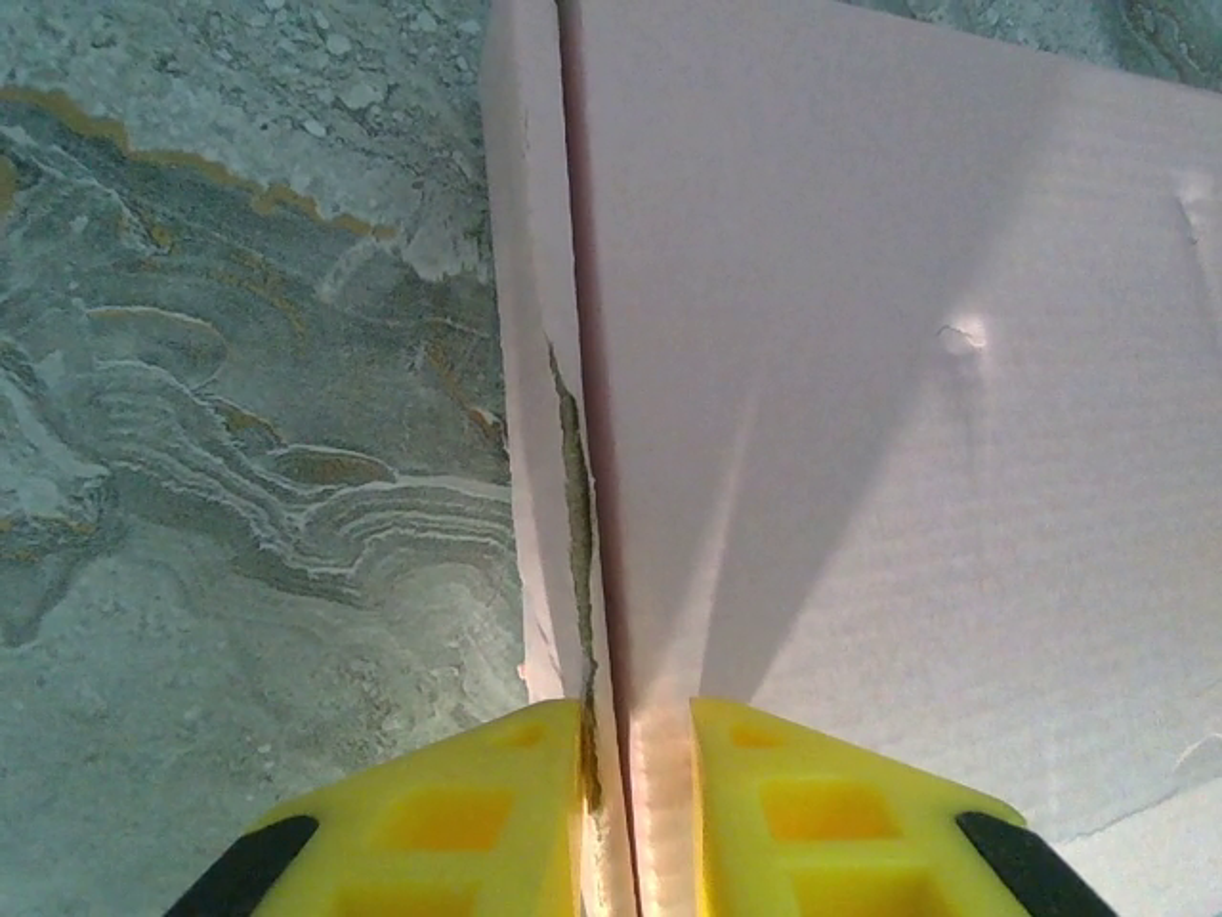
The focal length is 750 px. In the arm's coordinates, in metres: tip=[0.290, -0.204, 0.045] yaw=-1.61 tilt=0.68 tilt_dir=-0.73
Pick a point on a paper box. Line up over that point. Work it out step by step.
Paper box: at (860, 383)
Spot straight below the gripper: (628, 740)
Error right in the image ≈ 0.040 m
Error up in the image ≈ 0.049 m
Image right, in the arm's axes = (cos(yaw), sin(yaw)) = (cos(-1.61), sin(-1.61)) = (-0.039, -0.999)
Image up, in the arm's axes = (-sin(yaw), cos(yaw)) = (0.999, -0.039)
Move = error right × image right + error up × image up = 0.040 × (-0.039, -0.999) + 0.049 × (0.999, -0.039) = (0.047, -0.042) m
New position = tip + move = (0.290, -0.204) + (0.047, -0.042) = (0.337, -0.246) m
Length of the move = √(0.047² + (-0.042)²) = 0.063 m
Lined up to begin with (within 0.02 m)? 0.063 ≥ 0.02, so no
